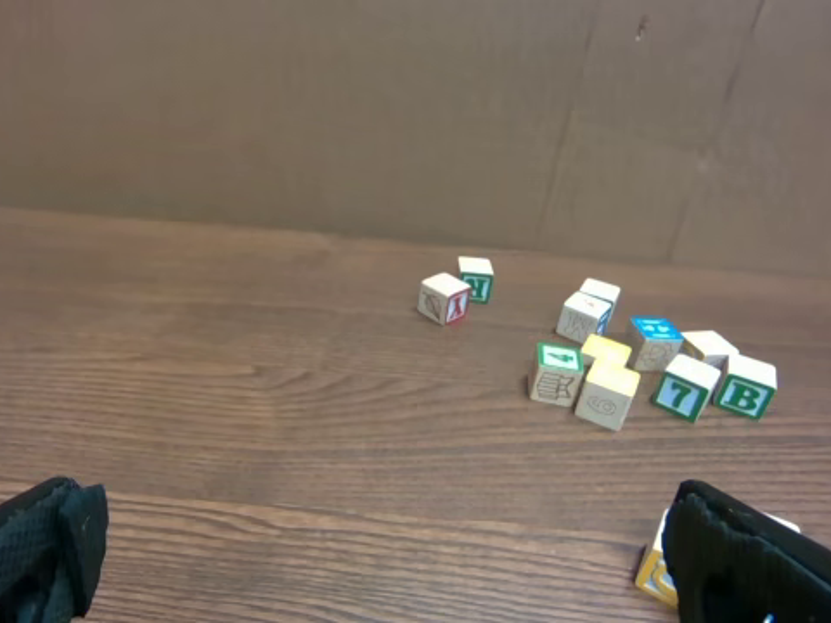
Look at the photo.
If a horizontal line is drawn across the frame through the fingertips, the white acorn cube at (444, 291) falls above it.
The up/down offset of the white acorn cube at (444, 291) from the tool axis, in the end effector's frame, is 0.114m down.
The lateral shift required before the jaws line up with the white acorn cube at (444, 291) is 0.065m right.
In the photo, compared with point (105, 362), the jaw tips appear lower.
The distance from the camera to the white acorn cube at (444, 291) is 0.460m.
